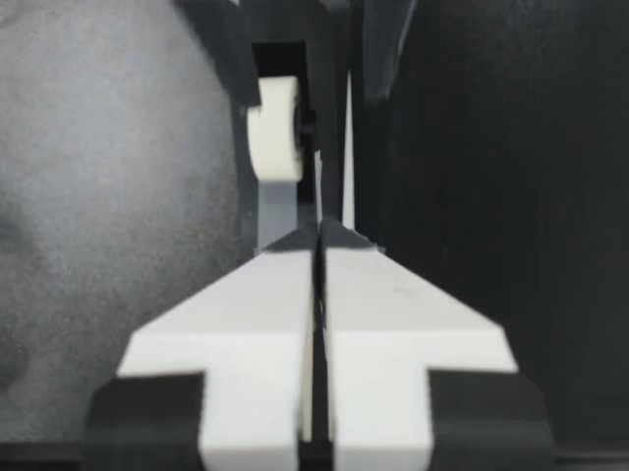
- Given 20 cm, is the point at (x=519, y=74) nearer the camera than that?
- No.
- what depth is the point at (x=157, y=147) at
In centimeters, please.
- Approx. 36.2 cm.
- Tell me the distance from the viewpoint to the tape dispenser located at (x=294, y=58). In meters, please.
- Approx. 0.306 m.
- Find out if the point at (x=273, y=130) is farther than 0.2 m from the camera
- Yes.
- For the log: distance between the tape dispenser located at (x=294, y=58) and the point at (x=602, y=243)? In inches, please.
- Approx. 7.5 in.
